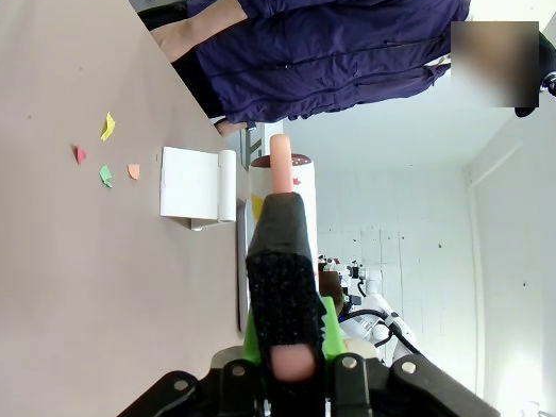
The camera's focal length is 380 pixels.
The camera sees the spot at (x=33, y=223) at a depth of 271 mm.
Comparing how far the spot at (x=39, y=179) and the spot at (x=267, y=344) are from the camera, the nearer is the spot at (x=267, y=344).
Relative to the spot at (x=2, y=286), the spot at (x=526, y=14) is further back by 1883 mm.
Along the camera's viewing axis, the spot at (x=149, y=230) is 484 mm out.
